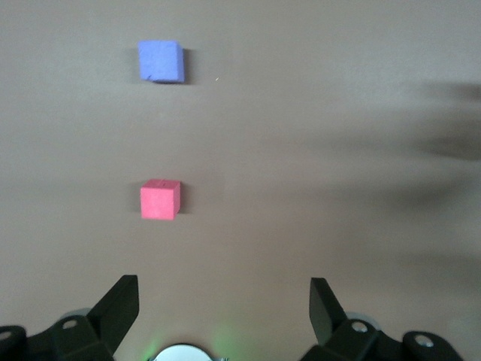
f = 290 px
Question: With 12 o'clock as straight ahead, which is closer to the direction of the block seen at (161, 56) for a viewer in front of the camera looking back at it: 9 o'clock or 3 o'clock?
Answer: 3 o'clock

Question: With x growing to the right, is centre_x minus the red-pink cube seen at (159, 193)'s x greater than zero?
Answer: Yes

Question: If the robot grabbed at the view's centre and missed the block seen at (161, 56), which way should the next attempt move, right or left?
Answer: Left

